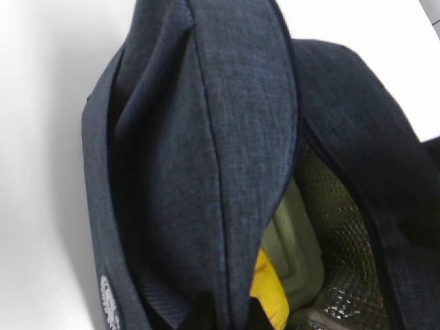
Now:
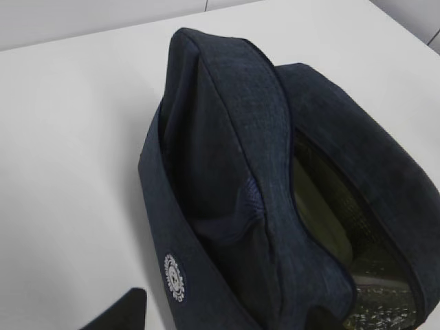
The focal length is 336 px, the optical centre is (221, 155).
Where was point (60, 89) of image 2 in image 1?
out of view
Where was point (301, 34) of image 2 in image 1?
out of view
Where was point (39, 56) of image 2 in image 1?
out of view
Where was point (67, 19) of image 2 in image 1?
out of view
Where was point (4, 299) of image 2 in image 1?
out of view
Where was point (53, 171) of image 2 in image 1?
out of view
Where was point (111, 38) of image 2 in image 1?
out of view
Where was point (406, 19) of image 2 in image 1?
out of view
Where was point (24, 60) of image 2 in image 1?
out of view
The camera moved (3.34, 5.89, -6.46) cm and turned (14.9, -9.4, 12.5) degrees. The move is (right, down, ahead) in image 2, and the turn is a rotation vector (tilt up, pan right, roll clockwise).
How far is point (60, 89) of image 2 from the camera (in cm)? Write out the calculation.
Match in image 1: out of view, so can't triangulate
Depth ≈ 41.8 cm
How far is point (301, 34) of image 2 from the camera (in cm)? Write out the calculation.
Match in image 1: out of view, so can't triangulate
Depth ≈ 56.8 cm
